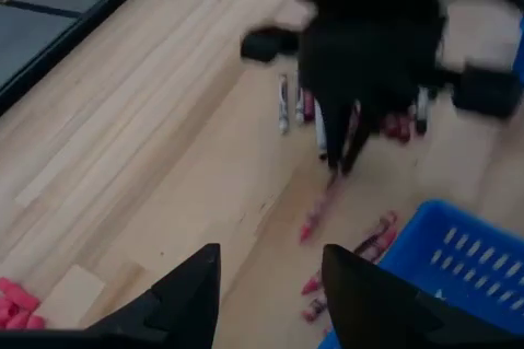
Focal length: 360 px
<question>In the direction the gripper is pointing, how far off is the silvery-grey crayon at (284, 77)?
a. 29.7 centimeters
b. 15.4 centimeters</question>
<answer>a.</answer>
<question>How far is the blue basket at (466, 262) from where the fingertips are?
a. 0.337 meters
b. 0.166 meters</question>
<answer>b.</answer>
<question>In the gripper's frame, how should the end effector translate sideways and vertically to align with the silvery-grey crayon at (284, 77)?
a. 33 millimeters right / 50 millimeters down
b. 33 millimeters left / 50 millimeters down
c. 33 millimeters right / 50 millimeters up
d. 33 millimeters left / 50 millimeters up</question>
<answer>c.</answer>
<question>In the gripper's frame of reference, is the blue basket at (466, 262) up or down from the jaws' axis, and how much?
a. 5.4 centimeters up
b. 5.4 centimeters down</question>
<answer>b.</answer>
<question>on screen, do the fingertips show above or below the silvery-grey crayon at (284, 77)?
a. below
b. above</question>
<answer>a.</answer>
